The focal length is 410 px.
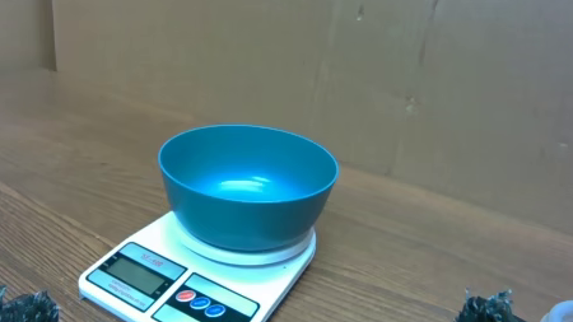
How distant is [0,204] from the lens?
1.437ft

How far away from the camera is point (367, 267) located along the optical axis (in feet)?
1.41

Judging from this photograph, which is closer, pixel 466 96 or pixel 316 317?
pixel 316 317

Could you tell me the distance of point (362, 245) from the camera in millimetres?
465

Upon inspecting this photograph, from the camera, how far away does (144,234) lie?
1.273 feet

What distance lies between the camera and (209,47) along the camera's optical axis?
734mm

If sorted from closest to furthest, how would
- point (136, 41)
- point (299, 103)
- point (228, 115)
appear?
1. point (299, 103)
2. point (228, 115)
3. point (136, 41)

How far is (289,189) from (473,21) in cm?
32.7

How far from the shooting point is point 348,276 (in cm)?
41.1

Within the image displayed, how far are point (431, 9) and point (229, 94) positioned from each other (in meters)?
0.35

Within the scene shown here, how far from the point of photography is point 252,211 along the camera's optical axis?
0.32 m

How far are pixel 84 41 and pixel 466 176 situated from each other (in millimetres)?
802

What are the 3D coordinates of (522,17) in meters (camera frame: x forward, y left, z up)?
(0.517, -0.284, 0.174)

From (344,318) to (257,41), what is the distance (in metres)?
0.48

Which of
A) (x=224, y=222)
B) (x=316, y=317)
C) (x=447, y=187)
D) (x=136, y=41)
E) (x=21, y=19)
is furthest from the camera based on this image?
(x=21, y=19)

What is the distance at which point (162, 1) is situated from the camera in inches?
29.61

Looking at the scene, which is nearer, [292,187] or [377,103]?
[292,187]

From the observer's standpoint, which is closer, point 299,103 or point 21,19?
point 299,103

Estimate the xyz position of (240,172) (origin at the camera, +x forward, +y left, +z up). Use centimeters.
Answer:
(46.4, 5.3, -1.3)

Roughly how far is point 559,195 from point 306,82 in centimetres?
38.2

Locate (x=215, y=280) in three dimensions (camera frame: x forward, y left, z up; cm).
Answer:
(34.5, 6.0, -10.1)

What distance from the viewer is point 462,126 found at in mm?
582

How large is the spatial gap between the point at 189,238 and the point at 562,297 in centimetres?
37.6
